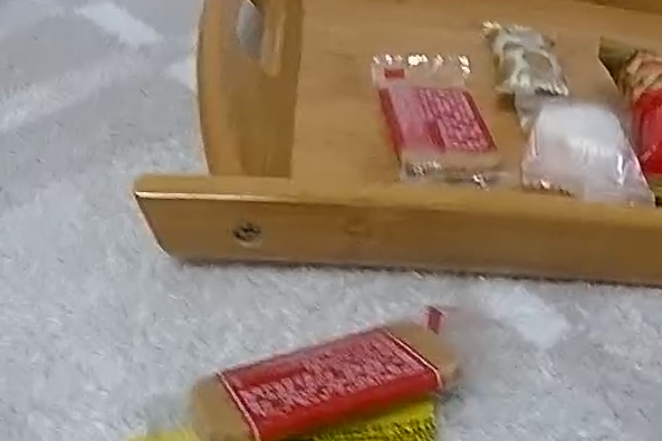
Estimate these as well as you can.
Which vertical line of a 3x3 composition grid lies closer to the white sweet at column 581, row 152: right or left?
Right
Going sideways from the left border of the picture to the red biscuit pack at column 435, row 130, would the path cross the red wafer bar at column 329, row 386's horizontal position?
Yes
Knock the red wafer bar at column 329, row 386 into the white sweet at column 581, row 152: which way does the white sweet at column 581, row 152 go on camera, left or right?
Right
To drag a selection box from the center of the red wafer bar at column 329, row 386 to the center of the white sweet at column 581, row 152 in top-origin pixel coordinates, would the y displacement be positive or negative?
Negative
